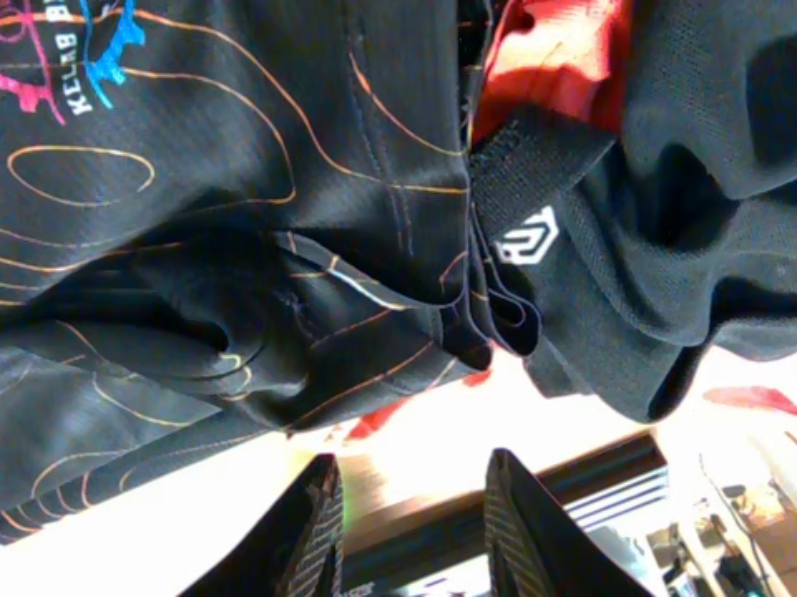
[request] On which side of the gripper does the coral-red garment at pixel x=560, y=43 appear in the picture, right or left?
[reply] right
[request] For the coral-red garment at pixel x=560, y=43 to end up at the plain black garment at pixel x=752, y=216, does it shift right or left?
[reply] right
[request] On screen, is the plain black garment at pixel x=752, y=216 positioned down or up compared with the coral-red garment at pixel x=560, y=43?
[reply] down
